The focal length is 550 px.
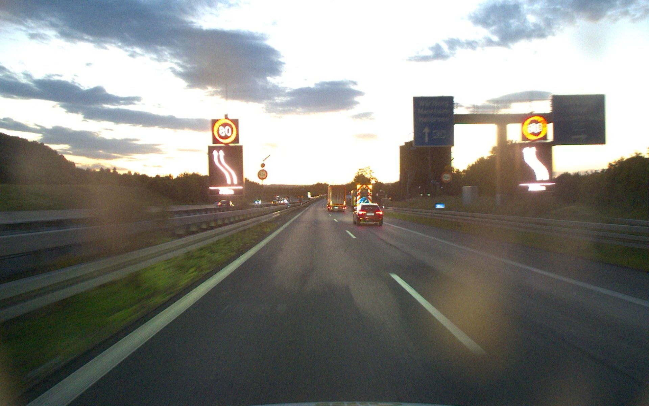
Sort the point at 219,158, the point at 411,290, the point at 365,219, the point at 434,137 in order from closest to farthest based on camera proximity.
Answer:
the point at 411,290 → the point at 219,158 → the point at 365,219 → the point at 434,137

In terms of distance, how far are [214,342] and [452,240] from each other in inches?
704

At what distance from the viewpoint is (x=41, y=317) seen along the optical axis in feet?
22.5

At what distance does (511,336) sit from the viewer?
6.34 metres

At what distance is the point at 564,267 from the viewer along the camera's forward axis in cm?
1359

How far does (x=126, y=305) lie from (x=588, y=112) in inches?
1547

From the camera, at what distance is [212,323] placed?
6.91 m

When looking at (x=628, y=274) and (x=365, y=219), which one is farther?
(x=365, y=219)

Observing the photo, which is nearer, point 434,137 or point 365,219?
point 365,219

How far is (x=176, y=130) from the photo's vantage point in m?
27.1

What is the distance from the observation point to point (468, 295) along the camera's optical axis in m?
9.17

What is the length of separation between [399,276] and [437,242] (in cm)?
1051

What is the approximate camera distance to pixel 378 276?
11.7 metres

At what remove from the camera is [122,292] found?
8.55 metres

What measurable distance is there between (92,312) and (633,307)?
25.6ft

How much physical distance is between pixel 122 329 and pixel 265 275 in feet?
16.6

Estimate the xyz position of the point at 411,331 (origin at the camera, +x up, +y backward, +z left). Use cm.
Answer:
(-150, -649, -97)

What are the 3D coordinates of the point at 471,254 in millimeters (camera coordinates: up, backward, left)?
(-1607, -16665, -4331)

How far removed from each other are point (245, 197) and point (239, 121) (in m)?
3.72

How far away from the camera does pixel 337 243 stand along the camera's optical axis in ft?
68.2

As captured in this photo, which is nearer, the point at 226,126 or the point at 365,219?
the point at 226,126

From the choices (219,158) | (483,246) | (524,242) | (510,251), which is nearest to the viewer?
(510,251)

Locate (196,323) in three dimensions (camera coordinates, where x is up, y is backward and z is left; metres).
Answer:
(-1.49, -6.88, 1.68)
